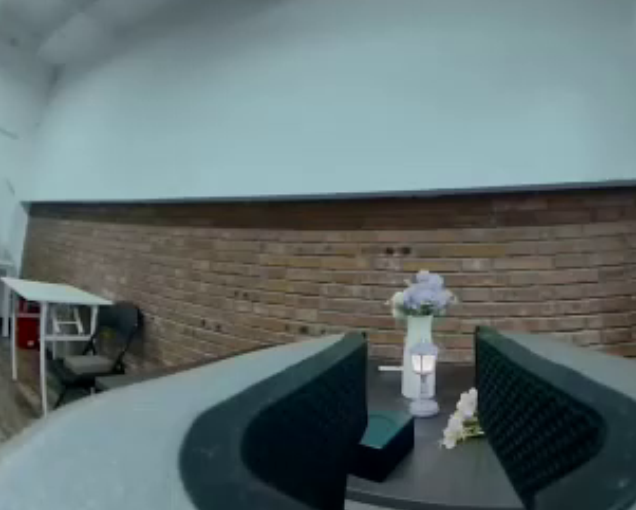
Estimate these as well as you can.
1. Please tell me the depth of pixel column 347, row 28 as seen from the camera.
1337 mm
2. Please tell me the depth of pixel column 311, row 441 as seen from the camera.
89 mm
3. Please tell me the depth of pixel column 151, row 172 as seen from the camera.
1918 mm
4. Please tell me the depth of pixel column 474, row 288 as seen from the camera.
1135 mm
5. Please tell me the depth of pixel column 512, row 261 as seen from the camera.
1068 mm
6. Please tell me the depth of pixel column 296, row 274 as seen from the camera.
1511 mm
